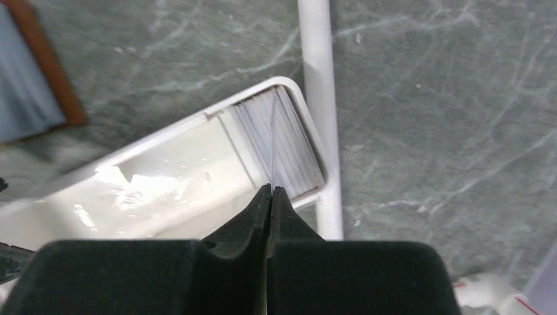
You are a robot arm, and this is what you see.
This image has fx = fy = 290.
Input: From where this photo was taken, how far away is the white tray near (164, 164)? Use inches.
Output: around 10.4 inches
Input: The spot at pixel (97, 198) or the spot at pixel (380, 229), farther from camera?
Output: the spot at pixel (380, 229)
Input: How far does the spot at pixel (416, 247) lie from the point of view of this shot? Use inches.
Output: around 1.3 inches
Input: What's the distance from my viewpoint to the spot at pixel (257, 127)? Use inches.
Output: around 8.5 inches
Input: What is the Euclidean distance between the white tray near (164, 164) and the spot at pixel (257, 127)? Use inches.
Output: around 4.2 inches
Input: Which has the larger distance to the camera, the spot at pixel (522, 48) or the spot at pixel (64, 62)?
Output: the spot at pixel (522, 48)
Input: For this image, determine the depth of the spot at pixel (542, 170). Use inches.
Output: around 12.7 inches
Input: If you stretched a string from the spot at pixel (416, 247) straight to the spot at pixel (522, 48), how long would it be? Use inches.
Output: around 13.9 inches
